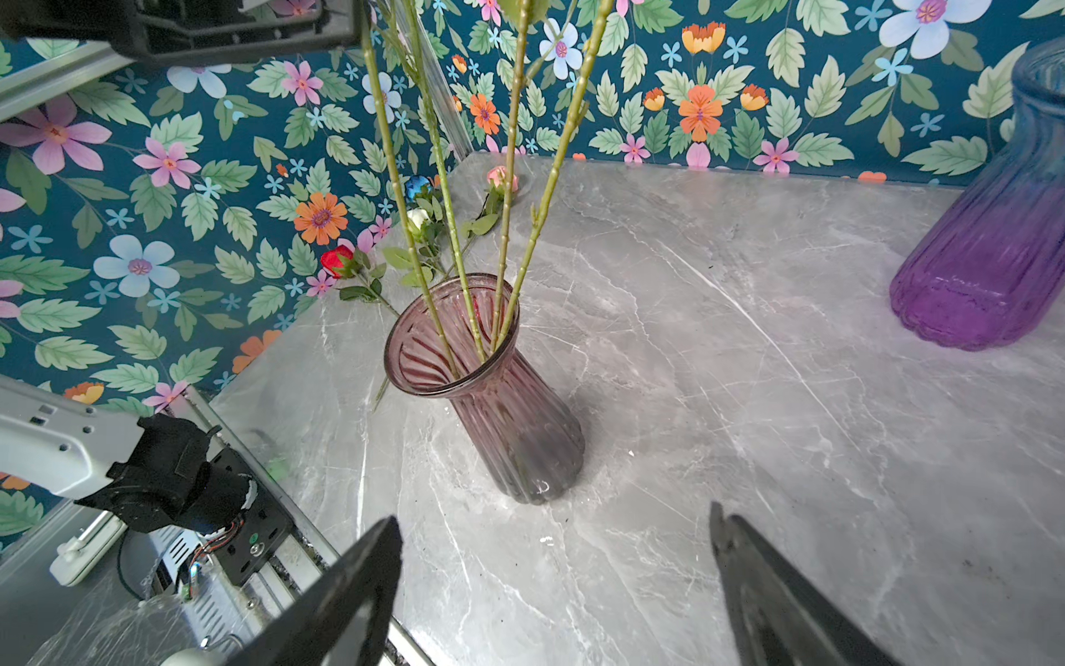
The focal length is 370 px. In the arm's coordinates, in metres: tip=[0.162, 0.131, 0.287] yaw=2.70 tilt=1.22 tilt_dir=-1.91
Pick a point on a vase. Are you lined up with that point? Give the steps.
Vase: at (523, 428)
Spot straight below the gripper: (647, 641)
Gap right in the picture ≈ -0.067 m
Gap up in the picture ≈ 0.119 m
Picture right, in the arm's axes = (cos(yaw), sin(yaw)) = (cos(2.70), sin(2.70)) = (-0.904, 0.427)
Picture up, in the arm's axes = (-sin(yaw), cos(yaw)) = (-0.427, -0.904)
Move = gap right × picture right + gap up × picture up = -0.067 × (-0.904, 0.427) + 0.119 × (-0.427, -0.904) = (0.010, -0.136) m
New position = tip + move = (0.162, 0.131) + (0.010, -0.136) = (0.172, -0.005) m
Length of the move = √(0.010² + (-0.136)²) = 0.136 m
Lined up (within 0.02 m)? 0.136 ≥ 0.02, so no
